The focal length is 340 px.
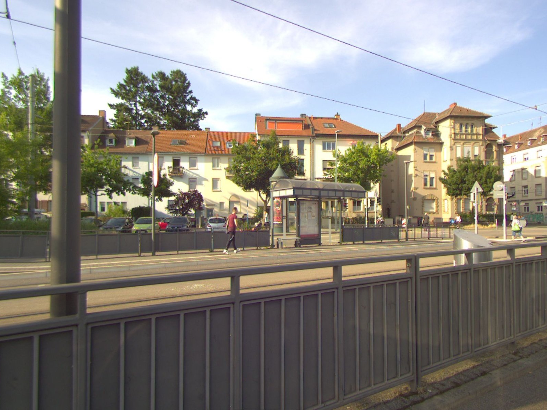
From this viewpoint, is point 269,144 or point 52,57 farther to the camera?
point 269,144

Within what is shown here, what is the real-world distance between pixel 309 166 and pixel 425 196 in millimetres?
18713

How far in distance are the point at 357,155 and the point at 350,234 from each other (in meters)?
22.1

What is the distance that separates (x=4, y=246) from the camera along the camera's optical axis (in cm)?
1053

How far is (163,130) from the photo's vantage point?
51.2 meters

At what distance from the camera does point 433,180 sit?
51953 mm

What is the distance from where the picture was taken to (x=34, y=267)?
866 cm

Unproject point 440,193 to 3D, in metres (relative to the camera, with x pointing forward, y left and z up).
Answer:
(51.81, -25.58, 1.74)

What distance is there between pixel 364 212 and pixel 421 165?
17.1 meters

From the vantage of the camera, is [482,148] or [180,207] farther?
[482,148]

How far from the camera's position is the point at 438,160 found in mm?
52193

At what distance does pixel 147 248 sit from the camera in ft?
41.5

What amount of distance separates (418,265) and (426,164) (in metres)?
46.8

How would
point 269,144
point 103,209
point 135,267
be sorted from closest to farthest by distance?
point 135,267 → point 269,144 → point 103,209

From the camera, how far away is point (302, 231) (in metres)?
16.5

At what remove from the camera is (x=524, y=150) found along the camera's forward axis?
67808mm

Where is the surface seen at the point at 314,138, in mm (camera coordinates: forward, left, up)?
(49888, -6078, 9384)

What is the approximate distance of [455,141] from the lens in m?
50.4

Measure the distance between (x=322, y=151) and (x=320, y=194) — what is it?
33.9m

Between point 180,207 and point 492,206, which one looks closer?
point 180,207

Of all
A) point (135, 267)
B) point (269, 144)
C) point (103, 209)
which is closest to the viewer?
point (135, 267)

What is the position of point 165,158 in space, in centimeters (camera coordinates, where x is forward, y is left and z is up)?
(4747, 1520, 632)

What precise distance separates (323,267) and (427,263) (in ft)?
11.3
